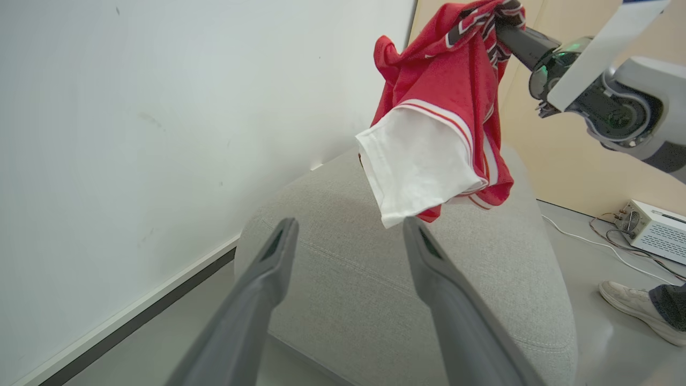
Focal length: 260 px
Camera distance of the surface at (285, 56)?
695 millimeters

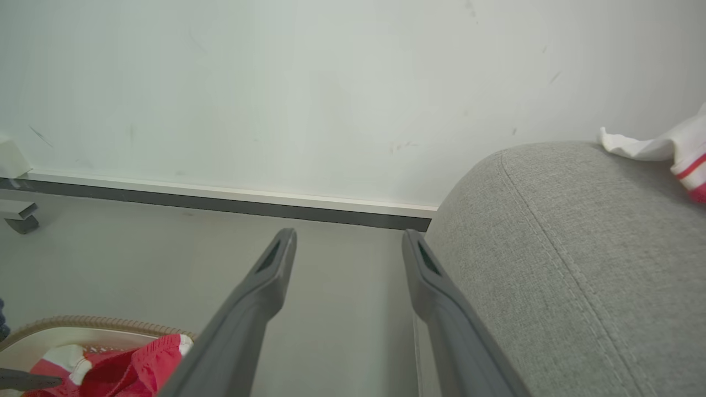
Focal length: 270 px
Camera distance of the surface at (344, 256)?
563 millimeters

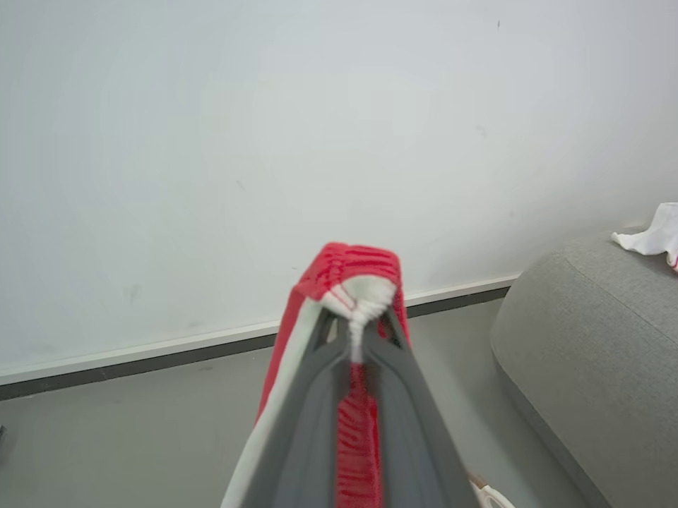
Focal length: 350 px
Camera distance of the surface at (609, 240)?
502 millimeters

